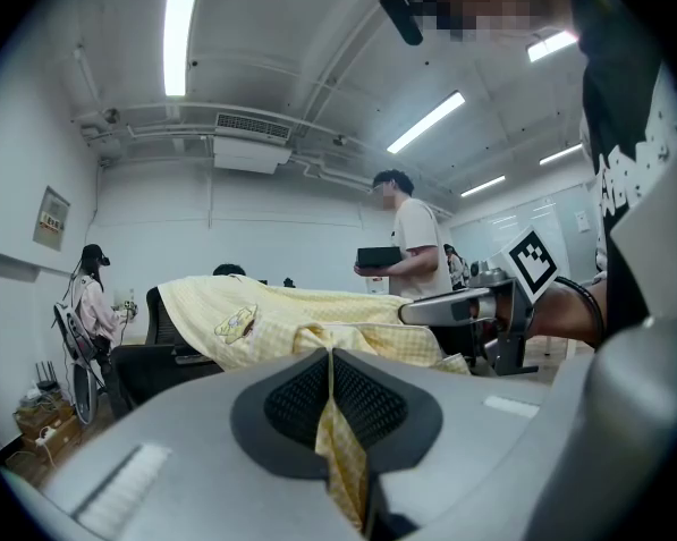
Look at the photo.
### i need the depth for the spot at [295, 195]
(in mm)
2578 millimeters or so.

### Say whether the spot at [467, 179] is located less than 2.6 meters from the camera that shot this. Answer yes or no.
No

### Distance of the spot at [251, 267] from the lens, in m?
About 2.11 meters from the camera.

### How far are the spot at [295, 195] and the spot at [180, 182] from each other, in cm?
Close to 173 centimeters.

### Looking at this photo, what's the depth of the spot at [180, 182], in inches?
The spot at [180, 182] sits about 64 inches away.

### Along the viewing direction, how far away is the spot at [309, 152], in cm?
The spot at [309, 152] sits about 215 centimeters away.

